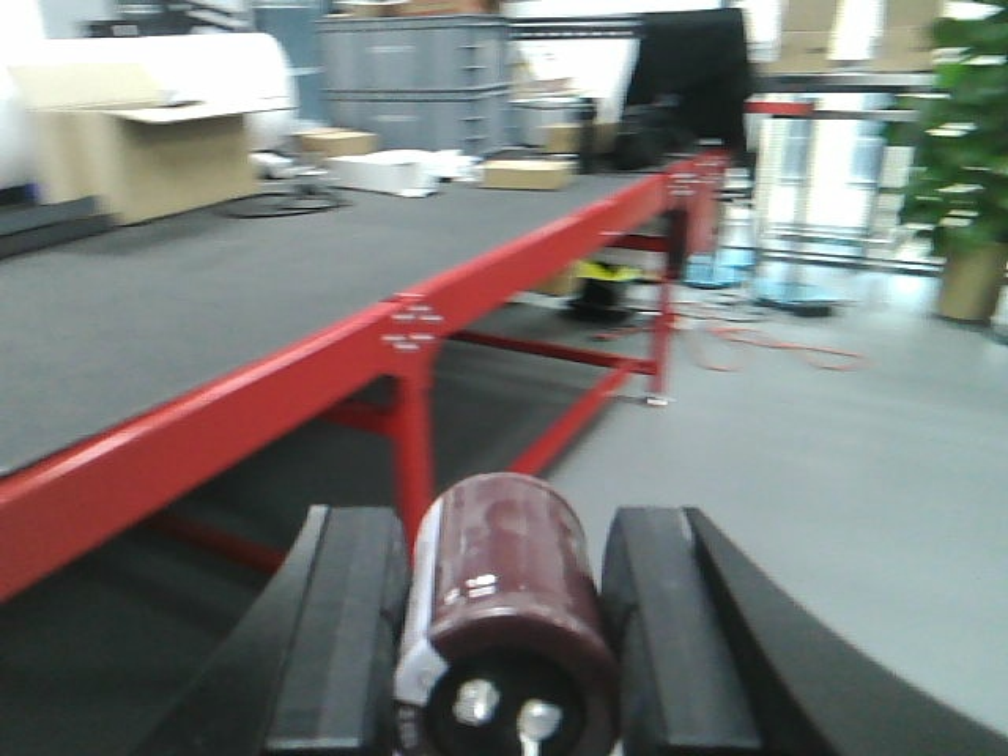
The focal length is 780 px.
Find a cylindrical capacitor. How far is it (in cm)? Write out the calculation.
Pixel: (514, 589)
Endpoints: (407, 614), (600, 614)
Span in the image = 600 - 407 = 193 px
Real span: about 2.5 cm
Depth = focal length * real span / span in the image = 780 * 2.5 / 193 = 10.1 cm
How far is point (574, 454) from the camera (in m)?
2.099
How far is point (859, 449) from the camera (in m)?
2.070
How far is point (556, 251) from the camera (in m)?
1.569
